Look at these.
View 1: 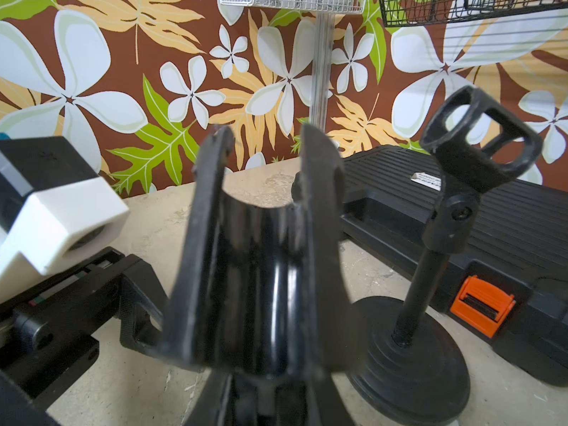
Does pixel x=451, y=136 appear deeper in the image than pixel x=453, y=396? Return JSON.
{"answer": false}
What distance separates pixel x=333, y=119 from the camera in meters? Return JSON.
{"answer_m": 0.723}
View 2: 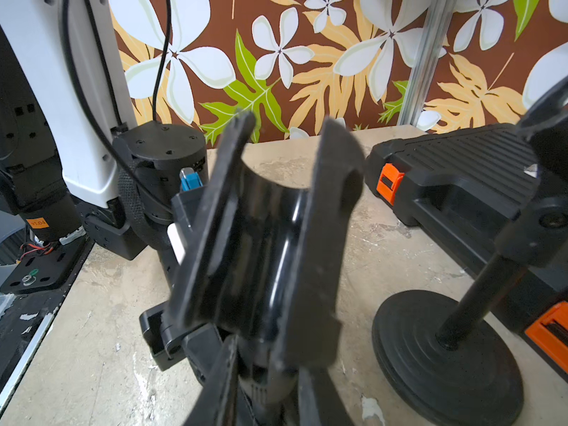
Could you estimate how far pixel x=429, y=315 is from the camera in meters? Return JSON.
{"answer_m": 0.241}
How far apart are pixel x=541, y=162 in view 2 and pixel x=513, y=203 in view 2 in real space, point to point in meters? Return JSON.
{"answer_m": 0.197}
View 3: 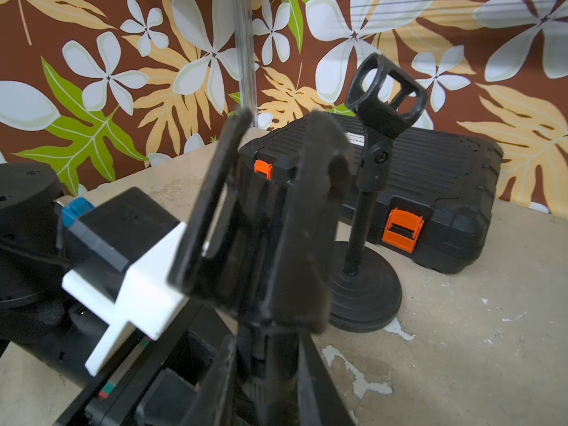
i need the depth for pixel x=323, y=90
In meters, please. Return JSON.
{"answer_m": 0.596}
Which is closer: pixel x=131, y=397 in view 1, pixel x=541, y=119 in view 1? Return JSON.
{"answer": "pixel x=131, y=397 in view 1"}
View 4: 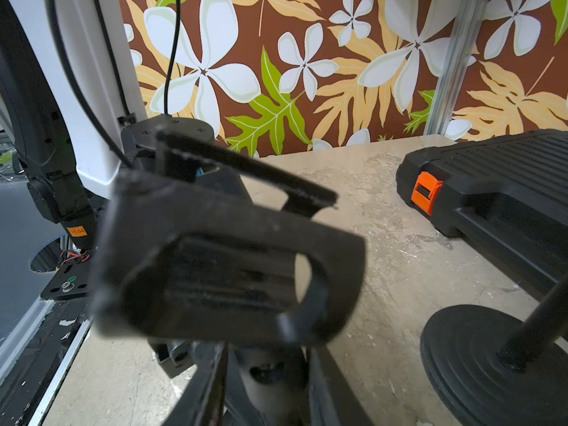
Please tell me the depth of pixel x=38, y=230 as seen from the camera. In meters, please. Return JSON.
{"answer_m": 0.395}
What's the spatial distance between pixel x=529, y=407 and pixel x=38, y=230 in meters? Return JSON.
{"answer_m": 0.660}
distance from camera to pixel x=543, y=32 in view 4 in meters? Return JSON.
{"answer_m": 0.464}
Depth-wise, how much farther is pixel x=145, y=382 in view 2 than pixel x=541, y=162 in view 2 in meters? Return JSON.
{"answer_m": 0.084}
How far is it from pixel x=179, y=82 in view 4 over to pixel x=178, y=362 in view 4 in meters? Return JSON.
{"answer_m": 0.560}
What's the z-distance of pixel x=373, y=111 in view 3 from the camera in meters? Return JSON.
{"answer_m": 0.169}
